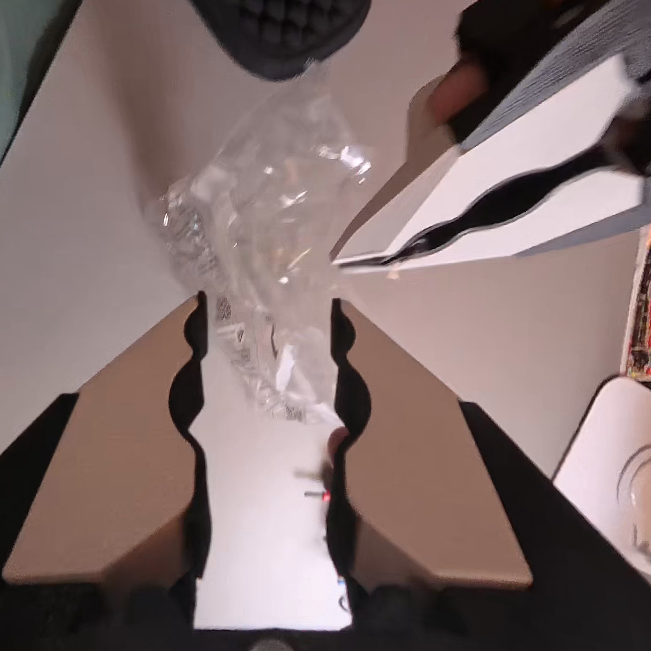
Let me know the depth of the spot at pixel (505, 536).
[A] 2.7 inches
[B] 5.7 inches
[A] 2.7 inches
What depth does the camera see the spot at pixel (360, 454) at?
[A] 3.2 inches
[B] 1.2 inches
[C] 5.2 inches
[D] 2.0 inches
[A] 3.2 inches
The spot at pixel (204, 518) — depth?
[A] 2.0 inches
[B] 2.9 inches
[B] 2.9 inches
